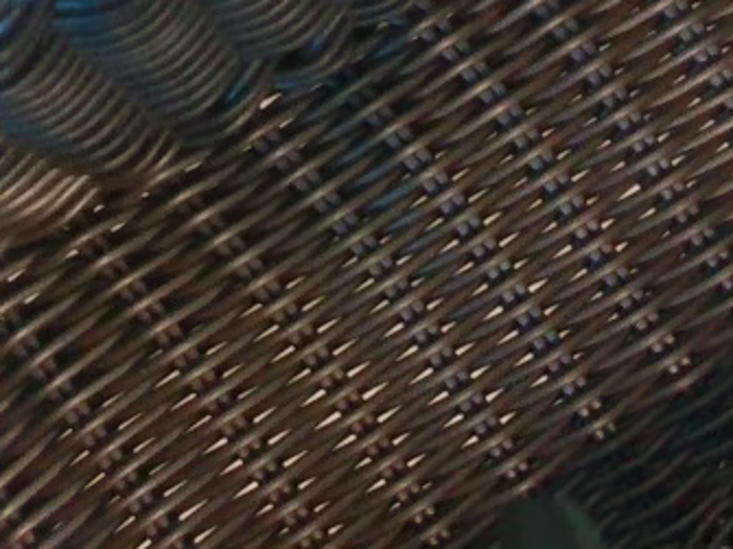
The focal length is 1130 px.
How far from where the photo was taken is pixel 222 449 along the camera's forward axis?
1.015ft

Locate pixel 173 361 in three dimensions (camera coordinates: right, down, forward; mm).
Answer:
(-52, 23, 304)

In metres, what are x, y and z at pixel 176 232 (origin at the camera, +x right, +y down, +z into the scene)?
(-0.050, -0.011, 0.298)

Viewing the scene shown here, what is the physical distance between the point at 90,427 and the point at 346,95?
112 millimetres

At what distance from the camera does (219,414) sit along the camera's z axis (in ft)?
1.010

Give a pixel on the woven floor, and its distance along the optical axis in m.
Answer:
(342, 270), 0.305 m

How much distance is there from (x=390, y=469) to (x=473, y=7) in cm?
12.7

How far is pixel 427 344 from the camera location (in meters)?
0.311

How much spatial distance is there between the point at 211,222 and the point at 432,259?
0.198 feet

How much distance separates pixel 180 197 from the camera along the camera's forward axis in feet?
0.972

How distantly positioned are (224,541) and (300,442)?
3.4cm

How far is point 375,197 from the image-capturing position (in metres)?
0.303

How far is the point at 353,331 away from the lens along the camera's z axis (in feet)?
1.011

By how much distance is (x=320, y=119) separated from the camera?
0.297 m

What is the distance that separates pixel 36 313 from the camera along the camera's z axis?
0.980ft
